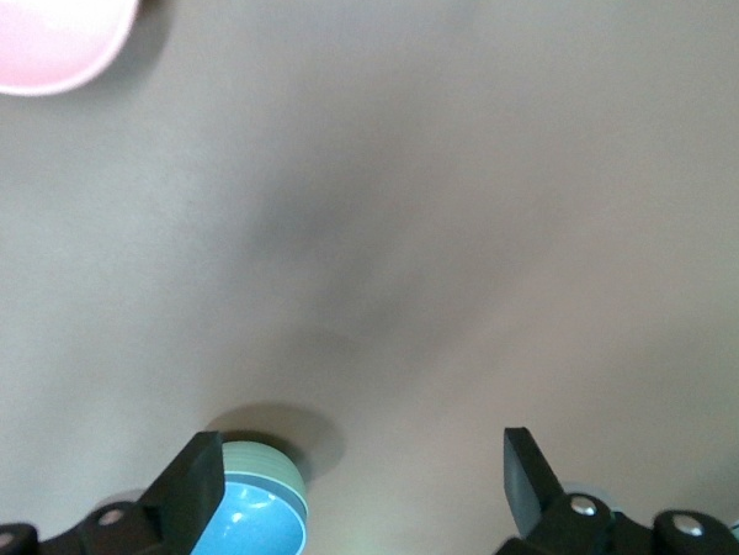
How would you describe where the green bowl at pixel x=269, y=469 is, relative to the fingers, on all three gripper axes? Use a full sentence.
I can touch the green bowl at pixel x=269, y=469 with my fingertips by moving 4.0 inches to the left, 6.2 inches down and 9.8 inches forward.
